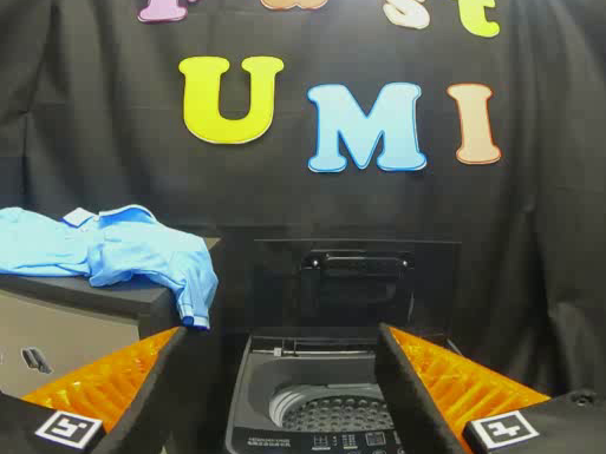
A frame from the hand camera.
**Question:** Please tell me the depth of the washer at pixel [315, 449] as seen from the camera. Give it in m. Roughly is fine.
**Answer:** Close to 0.40 m.

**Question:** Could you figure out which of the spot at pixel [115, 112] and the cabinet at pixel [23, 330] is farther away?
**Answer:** The spot at pixel [115, 112], by depth.

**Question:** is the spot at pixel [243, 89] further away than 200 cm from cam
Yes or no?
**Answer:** no

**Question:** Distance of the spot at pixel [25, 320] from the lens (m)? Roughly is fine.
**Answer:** Depth: 0.32 m.

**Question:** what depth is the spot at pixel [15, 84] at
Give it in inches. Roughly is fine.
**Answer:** Depth: 33 in.

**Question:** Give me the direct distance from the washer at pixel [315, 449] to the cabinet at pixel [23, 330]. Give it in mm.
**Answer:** 380 mm or so.

